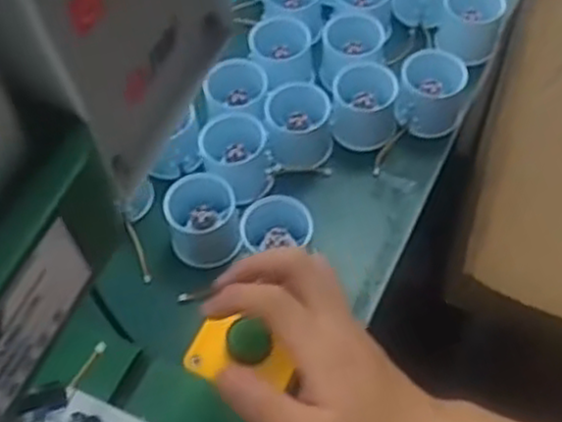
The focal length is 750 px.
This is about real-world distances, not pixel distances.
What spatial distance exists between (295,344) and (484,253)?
0.216 meters

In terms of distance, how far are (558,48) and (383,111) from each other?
0.183 meters

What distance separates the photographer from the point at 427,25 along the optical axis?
0.693 m

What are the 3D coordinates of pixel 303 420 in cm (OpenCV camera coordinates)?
(1.1, 10.6, 37.9)

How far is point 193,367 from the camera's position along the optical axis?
1.555 feet

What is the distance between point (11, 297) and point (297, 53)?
500 millimetres

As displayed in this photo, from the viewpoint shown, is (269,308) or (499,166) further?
(499,166)

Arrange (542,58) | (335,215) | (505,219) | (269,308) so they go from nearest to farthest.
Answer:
(269,308) < (542,58) < (505,219) < (335,215)

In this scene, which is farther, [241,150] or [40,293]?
[241,150]

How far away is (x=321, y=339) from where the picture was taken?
0.387 m

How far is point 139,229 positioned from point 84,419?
189 millimetres

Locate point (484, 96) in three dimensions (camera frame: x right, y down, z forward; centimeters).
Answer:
(16.3, -9.1, 59.7)

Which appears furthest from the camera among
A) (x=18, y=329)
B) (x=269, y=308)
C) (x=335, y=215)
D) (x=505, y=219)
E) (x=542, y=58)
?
(x=335, y=215)

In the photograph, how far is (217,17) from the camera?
268 millimetres

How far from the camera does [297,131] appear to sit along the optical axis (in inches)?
24.03

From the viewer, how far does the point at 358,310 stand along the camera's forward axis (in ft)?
1.810

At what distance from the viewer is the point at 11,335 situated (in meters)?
0.188

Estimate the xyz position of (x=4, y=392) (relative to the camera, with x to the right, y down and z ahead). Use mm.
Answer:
(-72, 47, 197)

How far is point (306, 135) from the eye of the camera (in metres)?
0.613

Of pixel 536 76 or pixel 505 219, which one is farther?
pixel 505 219

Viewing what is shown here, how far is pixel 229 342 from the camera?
468mm

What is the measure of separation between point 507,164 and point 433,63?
142mm

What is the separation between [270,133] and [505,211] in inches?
7.69
